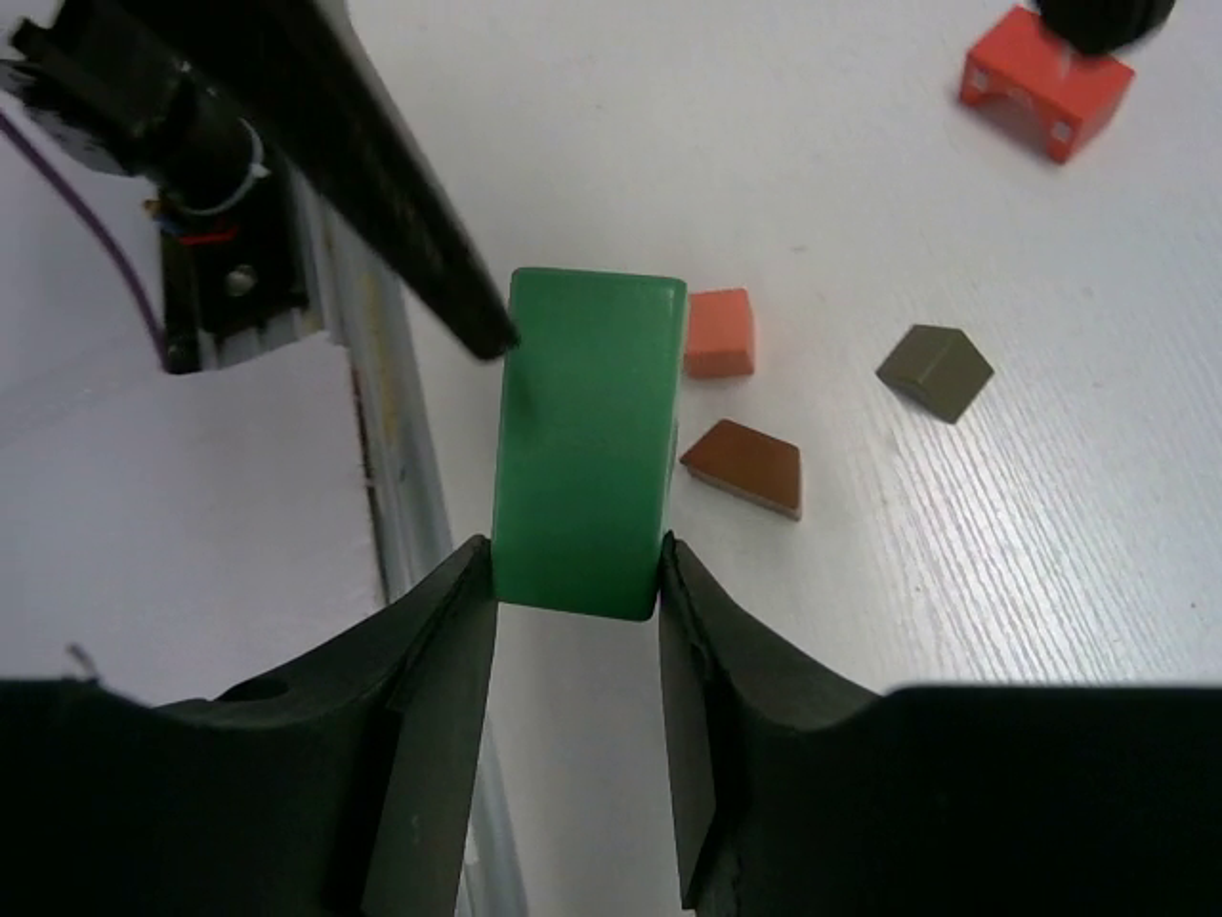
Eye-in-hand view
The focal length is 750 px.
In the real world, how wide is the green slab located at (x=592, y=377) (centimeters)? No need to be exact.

3 centimeters.

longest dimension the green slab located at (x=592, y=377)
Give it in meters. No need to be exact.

0.06 meters.

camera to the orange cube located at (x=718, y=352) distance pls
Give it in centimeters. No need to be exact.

32 centimeters.

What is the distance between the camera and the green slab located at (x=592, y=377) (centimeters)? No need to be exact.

13 centimeters.

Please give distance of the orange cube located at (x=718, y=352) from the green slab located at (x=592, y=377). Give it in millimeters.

202 millimeters.

